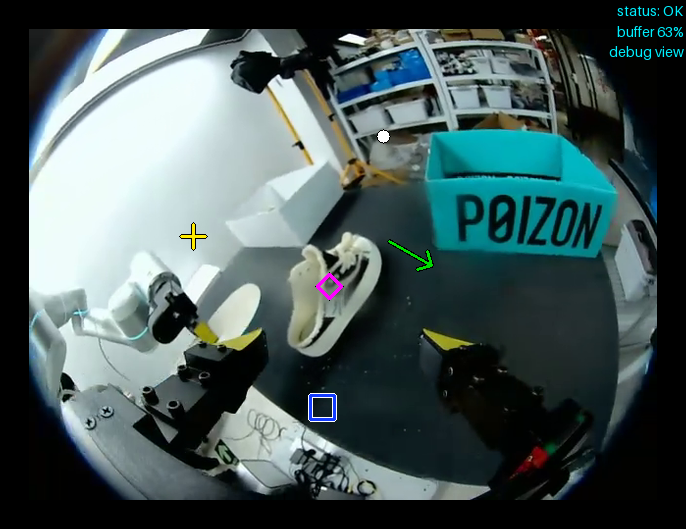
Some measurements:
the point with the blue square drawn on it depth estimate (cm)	26.9
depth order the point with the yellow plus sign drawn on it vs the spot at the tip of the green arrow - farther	point with the yellow plus sign drawn on it
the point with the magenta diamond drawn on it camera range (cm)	33.1
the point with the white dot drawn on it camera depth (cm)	220.5
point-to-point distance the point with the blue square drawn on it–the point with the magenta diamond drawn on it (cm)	20.0
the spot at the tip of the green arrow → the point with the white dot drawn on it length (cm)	242.4
